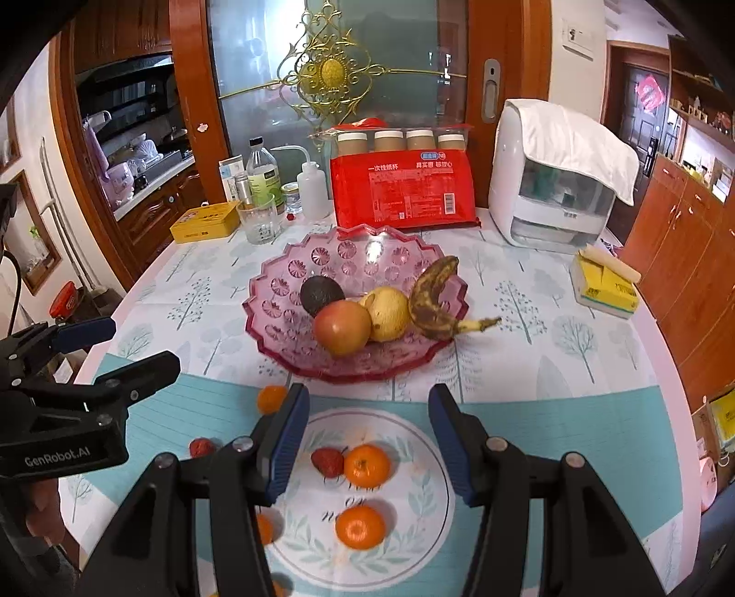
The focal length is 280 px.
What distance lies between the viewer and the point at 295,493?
0.238 metres

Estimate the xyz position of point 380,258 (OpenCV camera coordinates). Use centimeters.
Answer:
(1.8, -8.9, 43.0)

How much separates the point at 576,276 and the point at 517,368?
0.818ft

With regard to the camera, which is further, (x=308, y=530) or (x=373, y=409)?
(x=373, y=409)

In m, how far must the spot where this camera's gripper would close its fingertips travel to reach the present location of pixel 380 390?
0.197

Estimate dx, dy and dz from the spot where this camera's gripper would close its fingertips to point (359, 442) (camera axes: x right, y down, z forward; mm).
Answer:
(-11, 98, 148)

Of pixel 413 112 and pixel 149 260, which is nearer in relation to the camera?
pixel 413 112

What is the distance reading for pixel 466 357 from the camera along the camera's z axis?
13.51 inches

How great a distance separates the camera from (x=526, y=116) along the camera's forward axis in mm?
311

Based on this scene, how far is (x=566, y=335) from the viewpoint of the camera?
1.160 feet

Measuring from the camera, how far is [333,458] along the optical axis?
0.239 meters

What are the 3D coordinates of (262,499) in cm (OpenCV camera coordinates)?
(-3.0, 5.2, 6.3)

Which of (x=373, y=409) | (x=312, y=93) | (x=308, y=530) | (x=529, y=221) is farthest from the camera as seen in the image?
(x=312, y=93)

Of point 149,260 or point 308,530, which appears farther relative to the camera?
point 149,260

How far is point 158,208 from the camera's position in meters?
1.162

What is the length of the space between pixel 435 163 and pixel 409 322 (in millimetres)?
332

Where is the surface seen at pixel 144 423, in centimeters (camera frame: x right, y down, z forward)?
(-31.3, 15.0, 27.7)

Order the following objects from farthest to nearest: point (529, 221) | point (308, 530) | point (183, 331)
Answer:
1. point (529, 221)
2. point (183, 331)
3. point (308, 530)

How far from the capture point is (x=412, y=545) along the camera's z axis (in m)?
0.198

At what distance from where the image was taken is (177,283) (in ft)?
1.554

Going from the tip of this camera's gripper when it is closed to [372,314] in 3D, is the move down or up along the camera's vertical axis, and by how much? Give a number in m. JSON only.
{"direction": "up", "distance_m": 0.038}

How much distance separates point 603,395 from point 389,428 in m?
0.307

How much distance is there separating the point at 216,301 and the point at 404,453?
379mm

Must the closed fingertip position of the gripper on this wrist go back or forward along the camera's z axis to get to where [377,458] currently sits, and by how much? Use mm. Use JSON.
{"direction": "forward", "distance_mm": 105}

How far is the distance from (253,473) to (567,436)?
345mm

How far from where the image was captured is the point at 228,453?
7.0cm

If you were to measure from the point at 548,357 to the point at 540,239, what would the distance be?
28.5cm
